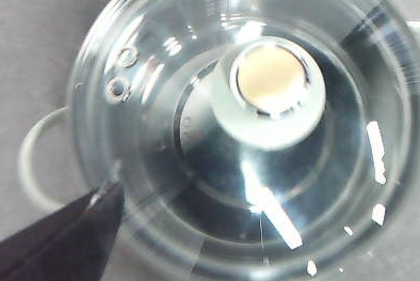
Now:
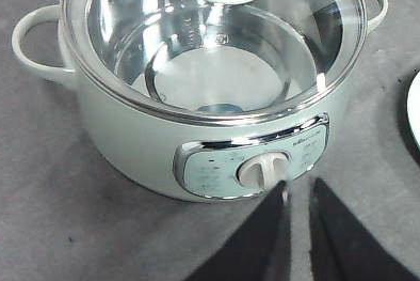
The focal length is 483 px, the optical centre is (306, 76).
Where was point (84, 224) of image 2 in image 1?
out of view
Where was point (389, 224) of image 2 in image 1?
out of view
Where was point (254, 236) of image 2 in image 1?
on the gripper
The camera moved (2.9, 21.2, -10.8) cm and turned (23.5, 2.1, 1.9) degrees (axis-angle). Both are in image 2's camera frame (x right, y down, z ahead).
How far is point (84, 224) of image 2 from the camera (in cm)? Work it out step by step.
Match in image 1: out of view, so can't triangulate
Depth ≈ 40.6 cm
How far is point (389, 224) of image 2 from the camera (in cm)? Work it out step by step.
Match in image 1: out of view, so can't triangulate
Depth ≈ 44.6 cm
